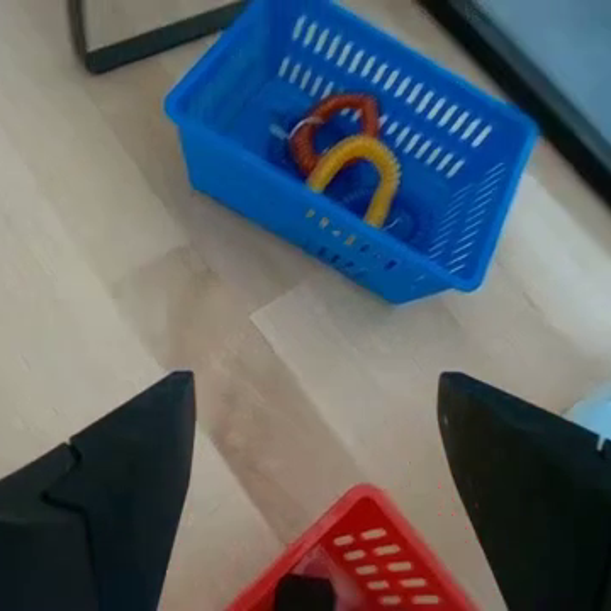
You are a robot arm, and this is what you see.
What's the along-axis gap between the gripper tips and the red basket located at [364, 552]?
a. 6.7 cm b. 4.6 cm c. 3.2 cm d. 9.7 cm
a
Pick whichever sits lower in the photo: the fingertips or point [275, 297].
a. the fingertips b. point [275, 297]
a
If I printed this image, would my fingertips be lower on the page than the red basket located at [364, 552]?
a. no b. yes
a
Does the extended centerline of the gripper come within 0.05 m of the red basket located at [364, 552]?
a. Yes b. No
b
